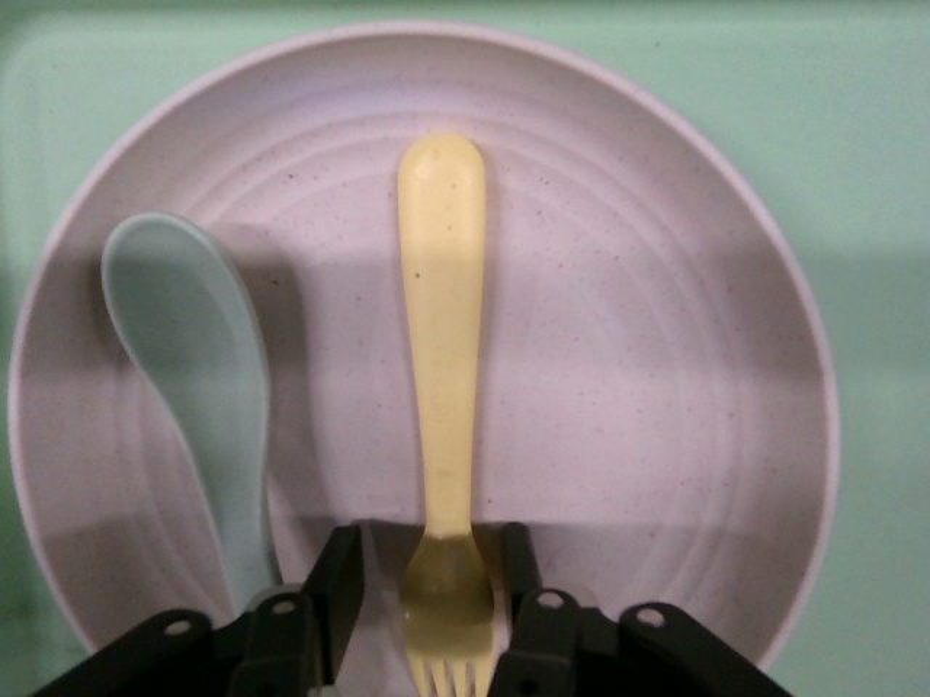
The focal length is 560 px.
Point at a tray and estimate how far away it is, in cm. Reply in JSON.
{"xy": [872, 116], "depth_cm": 13.7}
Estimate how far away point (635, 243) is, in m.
0.142
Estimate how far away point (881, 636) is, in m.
0.153
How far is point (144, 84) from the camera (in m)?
0.151
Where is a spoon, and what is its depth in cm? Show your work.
Pixel: (189, 336)
Opposite edges: (141, 216), (268, 517)
Span in the image = sqrt((268 - 141)^2 + (517 - 216)^2) = 327 px
Actual span: about 8.0 cm
Depth = focal length * actual span / span in the image = 560 * 8.0 / 327 = 13.7 cm
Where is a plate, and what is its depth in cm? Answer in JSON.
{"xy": [654, 363], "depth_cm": 14.6}
